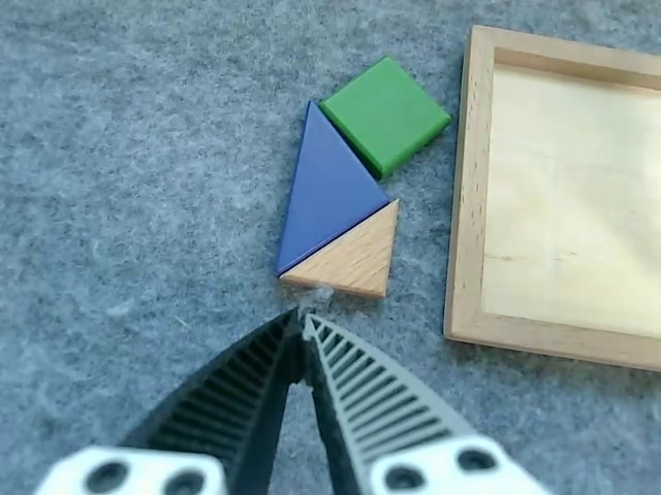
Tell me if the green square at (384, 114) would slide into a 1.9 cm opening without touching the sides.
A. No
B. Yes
A
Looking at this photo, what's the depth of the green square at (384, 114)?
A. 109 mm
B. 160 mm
B
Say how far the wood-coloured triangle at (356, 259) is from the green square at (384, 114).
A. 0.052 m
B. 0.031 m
A
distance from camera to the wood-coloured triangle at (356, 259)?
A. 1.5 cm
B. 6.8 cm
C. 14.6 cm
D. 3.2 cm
C
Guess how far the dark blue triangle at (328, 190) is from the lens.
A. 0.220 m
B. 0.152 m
B
